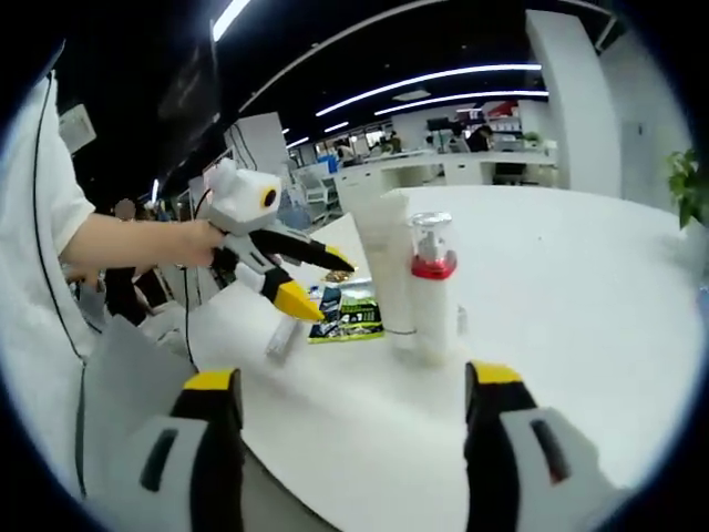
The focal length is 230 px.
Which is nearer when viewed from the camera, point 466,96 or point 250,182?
point 250,182

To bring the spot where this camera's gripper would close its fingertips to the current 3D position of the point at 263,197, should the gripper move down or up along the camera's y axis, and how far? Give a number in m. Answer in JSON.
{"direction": "up", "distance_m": 0.126}

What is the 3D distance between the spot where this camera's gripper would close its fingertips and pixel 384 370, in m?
0.144

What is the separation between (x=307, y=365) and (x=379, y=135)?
229.72 inches

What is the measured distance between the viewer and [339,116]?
192.40 inches

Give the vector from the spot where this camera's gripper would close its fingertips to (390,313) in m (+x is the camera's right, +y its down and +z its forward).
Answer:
(0.031, -0.002, 0.122)

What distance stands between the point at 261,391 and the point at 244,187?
25.0 centimetres

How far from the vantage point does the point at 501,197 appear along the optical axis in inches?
27.77

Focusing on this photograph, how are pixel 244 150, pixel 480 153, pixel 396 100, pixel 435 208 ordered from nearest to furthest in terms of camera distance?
pixel 435 208, pixel 480 153, pixel 244 150, pixel 396 100

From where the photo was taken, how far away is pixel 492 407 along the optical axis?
54 mm

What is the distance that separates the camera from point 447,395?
0.647 feet

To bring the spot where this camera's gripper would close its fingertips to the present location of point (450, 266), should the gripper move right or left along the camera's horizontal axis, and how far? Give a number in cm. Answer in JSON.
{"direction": "right", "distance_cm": 7.3}

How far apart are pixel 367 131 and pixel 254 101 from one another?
282.4 centimetres

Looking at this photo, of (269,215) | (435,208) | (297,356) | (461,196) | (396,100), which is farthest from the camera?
(396,100)

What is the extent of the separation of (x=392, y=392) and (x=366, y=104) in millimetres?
6016

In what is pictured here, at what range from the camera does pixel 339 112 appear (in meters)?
4.804

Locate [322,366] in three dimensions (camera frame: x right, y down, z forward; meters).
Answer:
(-0.038, 0.132, 0.280)

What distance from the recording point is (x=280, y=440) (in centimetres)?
18.7

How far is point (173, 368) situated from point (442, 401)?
1.417 feet

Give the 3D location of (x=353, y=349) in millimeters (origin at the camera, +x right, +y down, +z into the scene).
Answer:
(2, 113, 294)

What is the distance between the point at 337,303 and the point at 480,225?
42.0cm

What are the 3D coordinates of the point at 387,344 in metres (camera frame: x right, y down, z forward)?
(0.046, 0.104, 0.289)

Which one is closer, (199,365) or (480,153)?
(199,365)

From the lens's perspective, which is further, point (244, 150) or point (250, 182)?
point (244, 150)

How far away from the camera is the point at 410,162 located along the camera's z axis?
2.611 metres

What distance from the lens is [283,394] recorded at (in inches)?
9.77

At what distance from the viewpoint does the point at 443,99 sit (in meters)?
4.204
